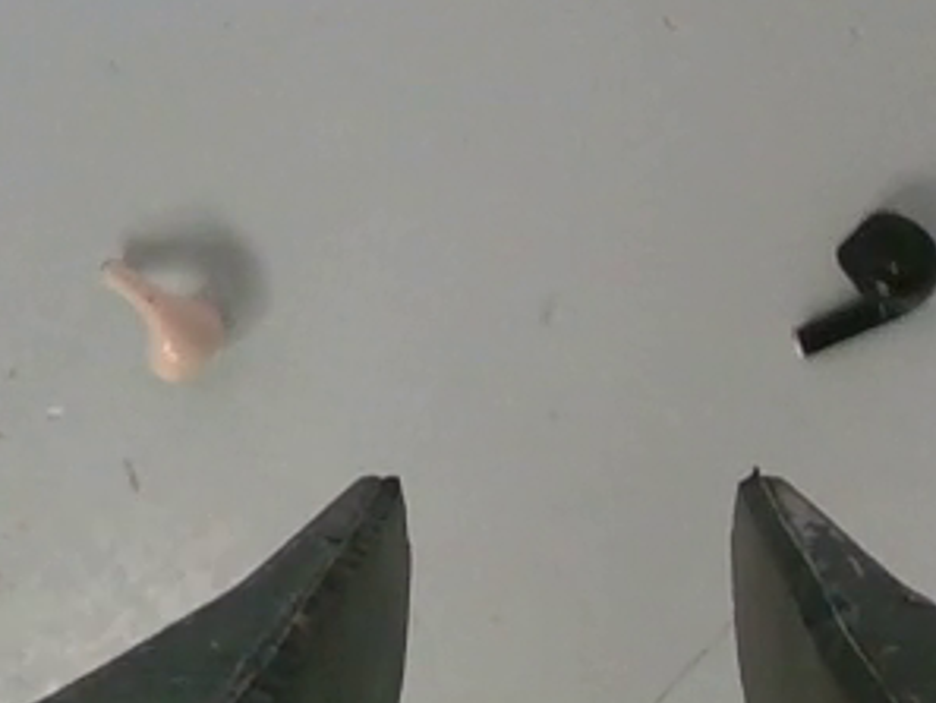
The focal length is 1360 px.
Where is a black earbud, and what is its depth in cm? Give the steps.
Location: (874, 278)
Edge pixels: (802, 352), (923, 231)
Apparent size = sqrt((923 - 802)^2 + (352 - 231)^2) = 171 px
Physical size: about 3.0 cm
Depth = focal length * physical size / apparent size = 1360 * 3.0 / 171 = 23.9 cm
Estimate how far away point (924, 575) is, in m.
0.26
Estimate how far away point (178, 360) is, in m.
0.28
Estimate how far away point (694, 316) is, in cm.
25.6
